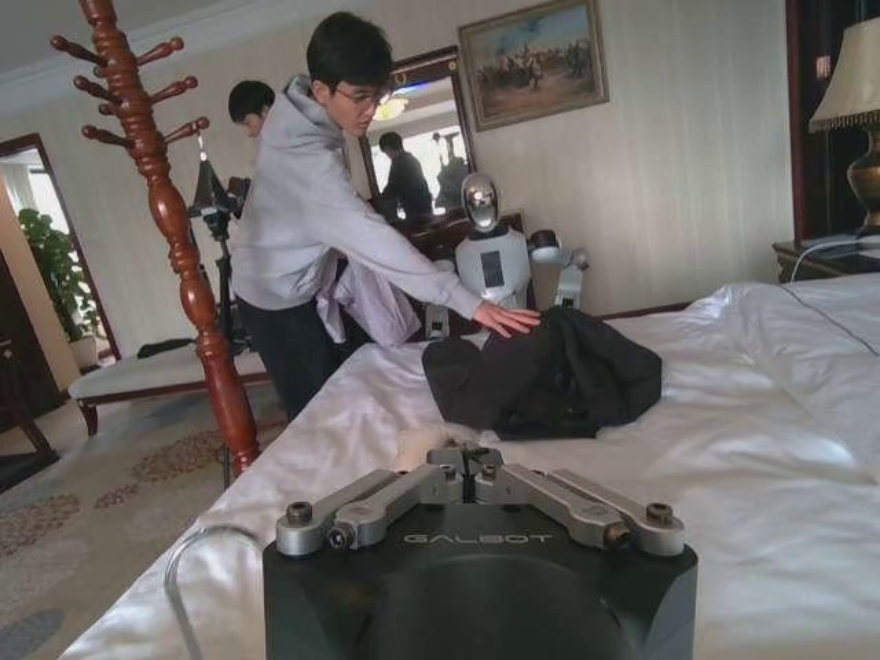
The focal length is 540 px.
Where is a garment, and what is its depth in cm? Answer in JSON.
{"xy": [569, 378], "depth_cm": 111.4}
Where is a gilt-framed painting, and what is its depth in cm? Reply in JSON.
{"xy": [536, 58], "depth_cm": 317.9}
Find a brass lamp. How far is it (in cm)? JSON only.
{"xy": [850, 103], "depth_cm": 183.8}
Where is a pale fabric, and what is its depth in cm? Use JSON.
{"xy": [774, 498], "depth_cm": 67.3}
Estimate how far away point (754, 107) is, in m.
3.056
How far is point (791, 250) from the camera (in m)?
2.045
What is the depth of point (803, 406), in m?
0.868
